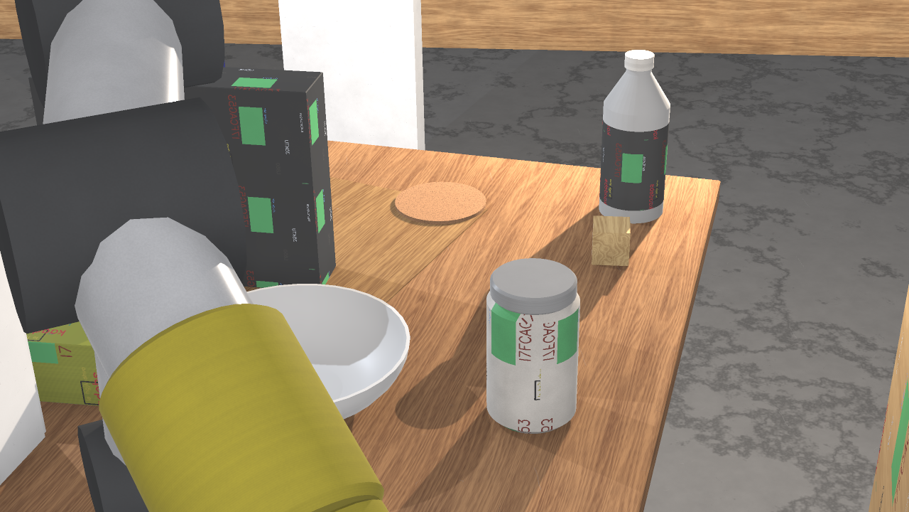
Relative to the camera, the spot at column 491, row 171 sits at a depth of 147cm.
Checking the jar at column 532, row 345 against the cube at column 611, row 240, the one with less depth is the jar.
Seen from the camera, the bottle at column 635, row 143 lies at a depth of 130cm.
